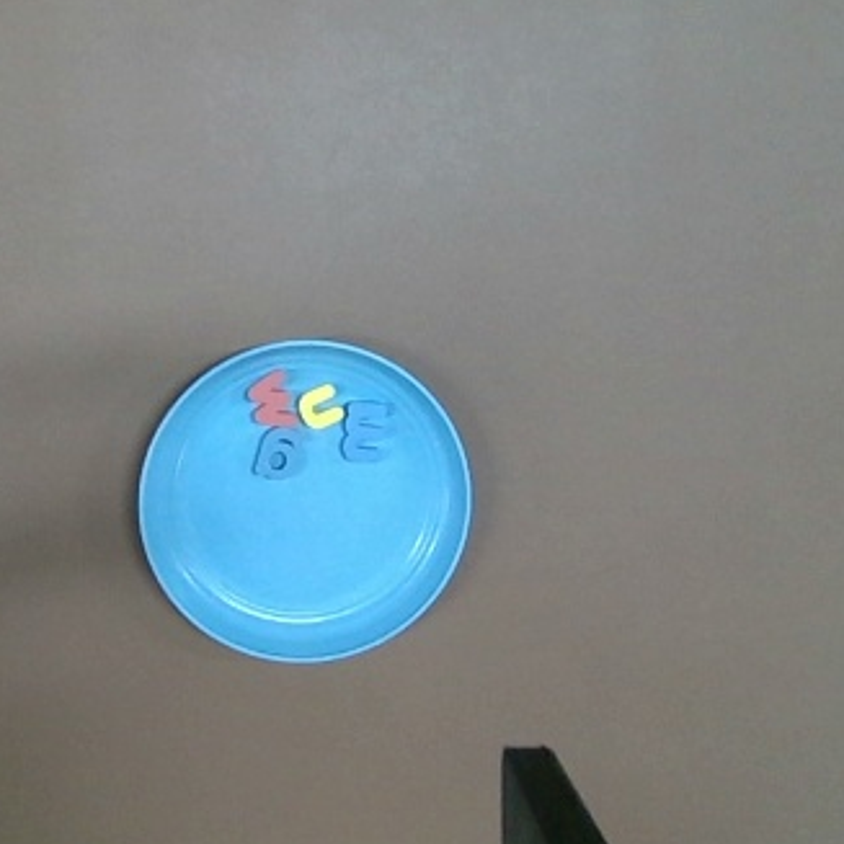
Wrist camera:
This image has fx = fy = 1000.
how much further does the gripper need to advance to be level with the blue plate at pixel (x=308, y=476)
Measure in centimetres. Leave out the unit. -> 44.3
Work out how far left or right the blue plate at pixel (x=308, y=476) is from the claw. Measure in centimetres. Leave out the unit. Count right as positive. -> 3.4
